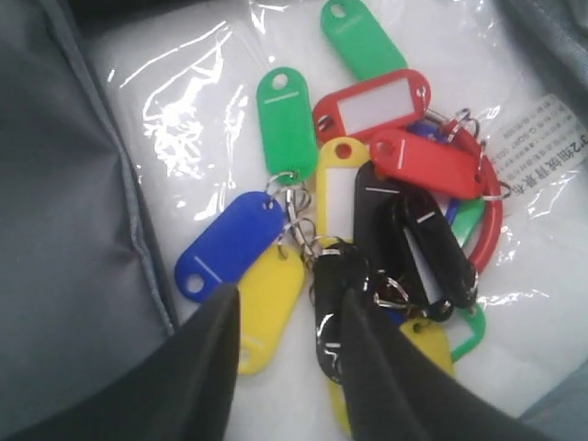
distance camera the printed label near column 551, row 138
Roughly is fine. Relative to the camera, the printed label near column 551, row 138 sits at a depth of 0.18 m.
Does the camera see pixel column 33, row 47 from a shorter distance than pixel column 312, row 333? yes
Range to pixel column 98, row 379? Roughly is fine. The camera depth at pixel column 98, row 379 is 0.13 m.
